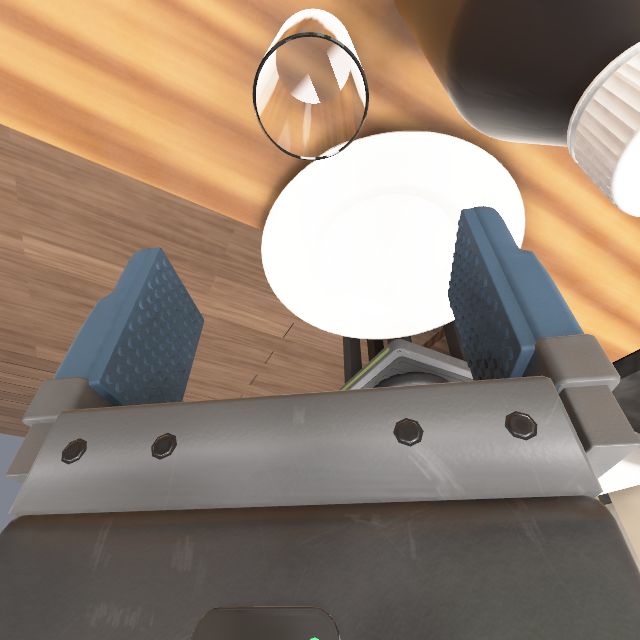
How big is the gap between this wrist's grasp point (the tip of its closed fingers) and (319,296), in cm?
32.8

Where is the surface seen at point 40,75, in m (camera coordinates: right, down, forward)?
(-0.221, -0.193, 0.292)

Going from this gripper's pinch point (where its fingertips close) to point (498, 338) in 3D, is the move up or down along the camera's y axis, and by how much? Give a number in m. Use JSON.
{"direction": "down", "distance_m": 0.021}

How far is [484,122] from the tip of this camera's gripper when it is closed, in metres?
0.083

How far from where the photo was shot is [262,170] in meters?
0.350

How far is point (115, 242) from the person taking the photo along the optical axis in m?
1.522

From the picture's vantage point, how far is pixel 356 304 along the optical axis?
1.559ft

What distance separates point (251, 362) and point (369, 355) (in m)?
0.735

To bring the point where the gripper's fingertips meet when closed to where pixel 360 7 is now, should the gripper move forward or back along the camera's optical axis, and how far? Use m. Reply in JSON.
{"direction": "forward", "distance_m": 0.129}

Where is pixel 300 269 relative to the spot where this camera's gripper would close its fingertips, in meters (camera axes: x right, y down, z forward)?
(-0.020, -0.041, 0.294)

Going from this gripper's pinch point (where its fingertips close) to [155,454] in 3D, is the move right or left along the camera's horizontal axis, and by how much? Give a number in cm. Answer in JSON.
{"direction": "left", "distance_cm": 2.7}

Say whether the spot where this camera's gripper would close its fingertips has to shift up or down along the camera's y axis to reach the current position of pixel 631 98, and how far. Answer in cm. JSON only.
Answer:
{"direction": "up", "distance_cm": 2.9}

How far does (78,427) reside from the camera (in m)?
0.072

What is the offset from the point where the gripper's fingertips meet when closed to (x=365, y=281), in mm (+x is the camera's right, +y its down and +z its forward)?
(58, -30, 322)

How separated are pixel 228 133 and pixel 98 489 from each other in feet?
1.075

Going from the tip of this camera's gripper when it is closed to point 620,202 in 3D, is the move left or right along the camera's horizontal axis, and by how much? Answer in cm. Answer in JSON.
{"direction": "right", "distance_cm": 7.0}

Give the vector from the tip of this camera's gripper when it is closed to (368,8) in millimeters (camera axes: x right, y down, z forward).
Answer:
(36, -202, 129)

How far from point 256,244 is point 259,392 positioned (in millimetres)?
1227

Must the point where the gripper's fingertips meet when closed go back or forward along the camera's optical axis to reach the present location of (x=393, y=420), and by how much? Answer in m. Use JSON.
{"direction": "back", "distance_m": 0.067}

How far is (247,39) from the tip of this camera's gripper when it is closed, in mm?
244
